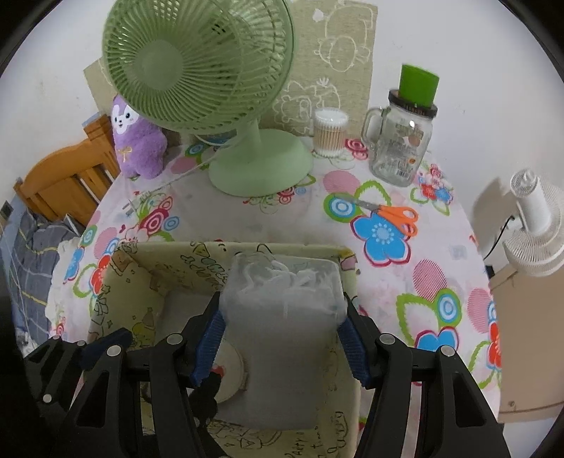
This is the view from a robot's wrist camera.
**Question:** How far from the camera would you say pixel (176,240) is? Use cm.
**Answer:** The depth is 27.7 centimeters.

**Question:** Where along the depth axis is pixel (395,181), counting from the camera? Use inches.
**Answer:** About 11.7 inches from the camera.

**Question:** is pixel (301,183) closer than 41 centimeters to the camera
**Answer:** Yep

